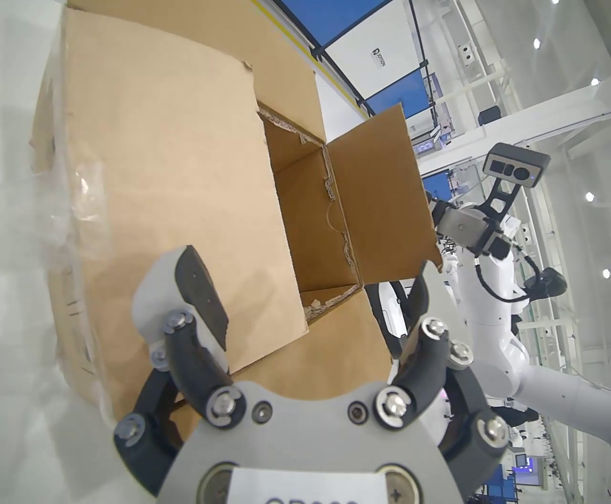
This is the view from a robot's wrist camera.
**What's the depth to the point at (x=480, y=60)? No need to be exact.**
4.5 m.

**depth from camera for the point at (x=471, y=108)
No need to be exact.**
4.9 m.

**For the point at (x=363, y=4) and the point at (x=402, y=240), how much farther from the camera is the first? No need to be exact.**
1.7 m.

